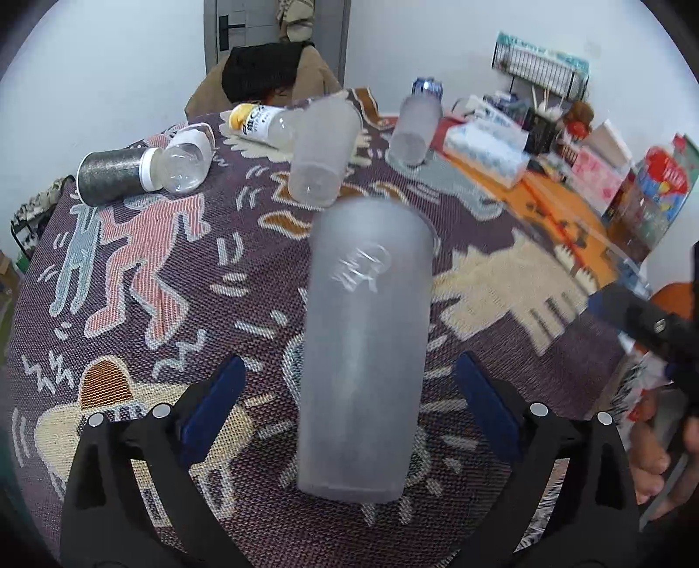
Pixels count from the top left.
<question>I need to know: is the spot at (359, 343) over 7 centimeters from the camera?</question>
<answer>Yes.</answer>
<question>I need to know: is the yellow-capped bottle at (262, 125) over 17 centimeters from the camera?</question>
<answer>Yes.</answer>
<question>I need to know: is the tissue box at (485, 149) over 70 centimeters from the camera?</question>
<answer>No.</answer>
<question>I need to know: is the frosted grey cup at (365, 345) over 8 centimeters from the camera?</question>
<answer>Yes.</answer>
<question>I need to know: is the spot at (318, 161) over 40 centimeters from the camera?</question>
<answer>No.</answer>
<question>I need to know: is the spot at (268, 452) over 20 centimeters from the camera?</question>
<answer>No.</answer>
